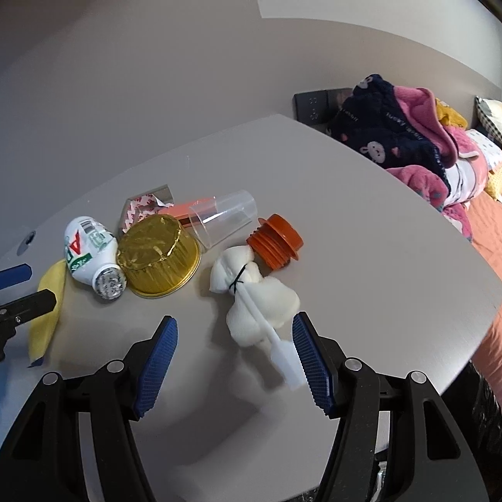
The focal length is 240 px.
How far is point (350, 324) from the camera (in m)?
0.15
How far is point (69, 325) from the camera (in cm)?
20.4
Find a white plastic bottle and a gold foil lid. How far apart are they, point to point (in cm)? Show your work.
White plastic bottle: pixel (90, 245), depth ≈ 22.4 cm
Gold foil lid: pixel (158, 256), depth ≈ 18.7 cm
Gap in the image plane ≈ 9.7 cm
Depth gap = 22.4 - 18.7 = 3.7 cm
Total distance = sqrt(gap in the image plane^2 + depth gap^2) = sqrt(9.7^2 + 3.7^2) = 10.4 cm
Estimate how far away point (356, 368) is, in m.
0.07
